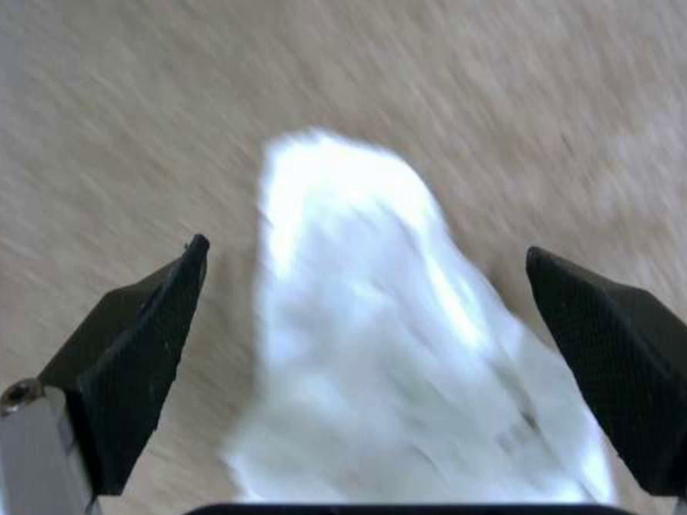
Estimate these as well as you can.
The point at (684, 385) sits 7.0 centimeters from the camera.
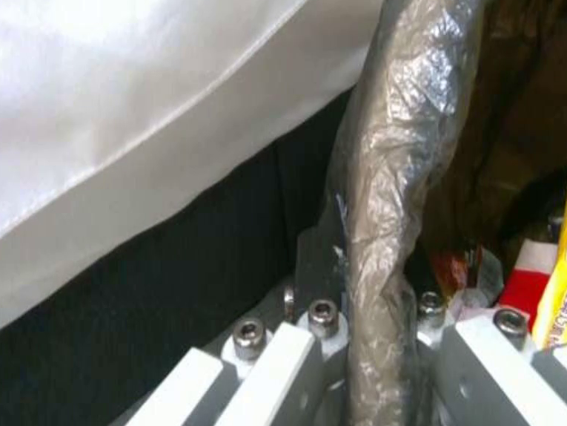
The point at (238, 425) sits 6.4 centimeters from the camera.
